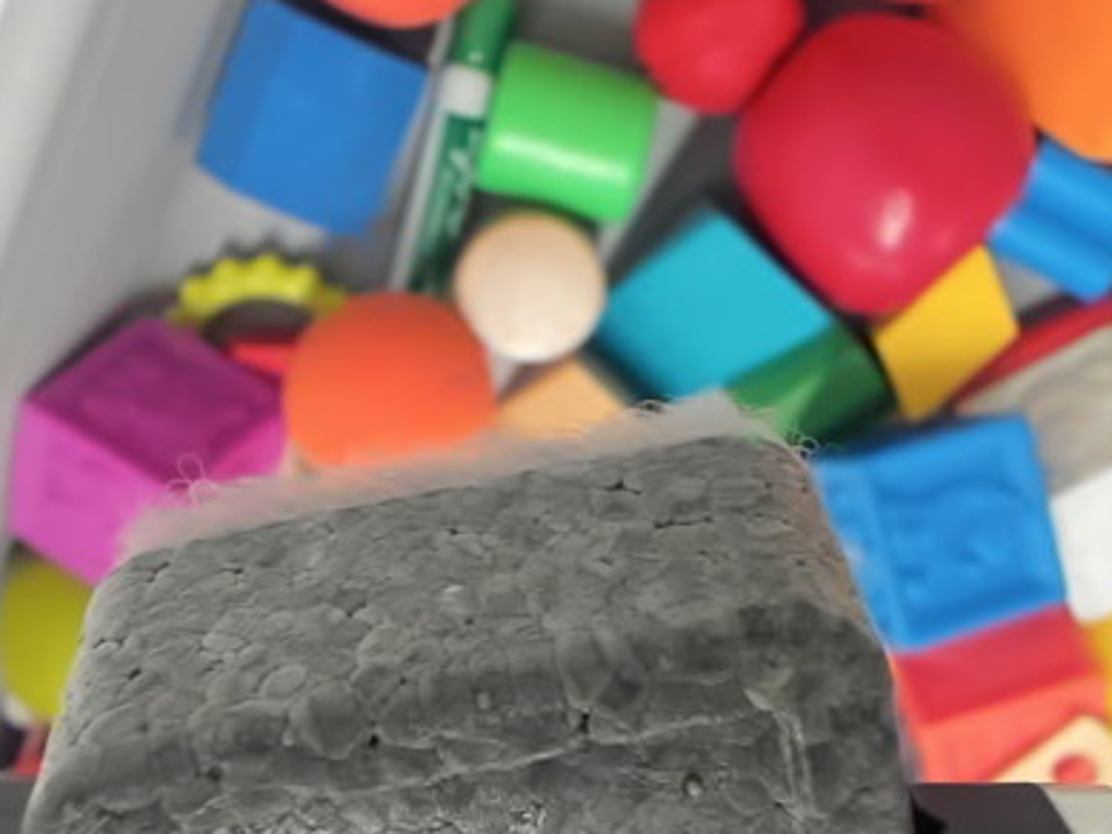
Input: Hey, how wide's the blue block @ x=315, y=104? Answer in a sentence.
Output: My estimate is 2.0 in.
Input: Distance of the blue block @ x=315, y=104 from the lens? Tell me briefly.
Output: 15.0 in.
